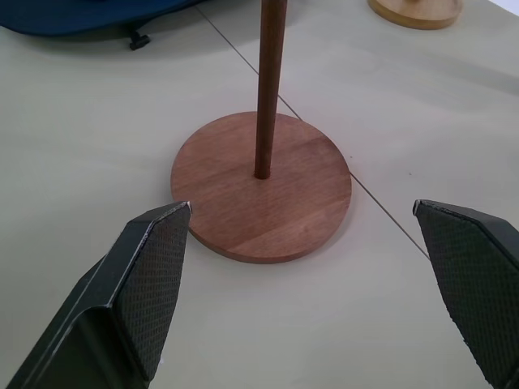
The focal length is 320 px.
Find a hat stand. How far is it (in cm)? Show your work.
Position in the image: (413, 14)
Edges: (379, 14), (458, 14)
Size in pixels = 458 - 379 = 79 px
Real size ≈ 10.1 cm
Depth = focal length · real size / size in pixels = 320 · 10.1 / 79 = 40.9 cm
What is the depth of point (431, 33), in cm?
39.8
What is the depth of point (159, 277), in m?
0.07
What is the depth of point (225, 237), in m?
0.21
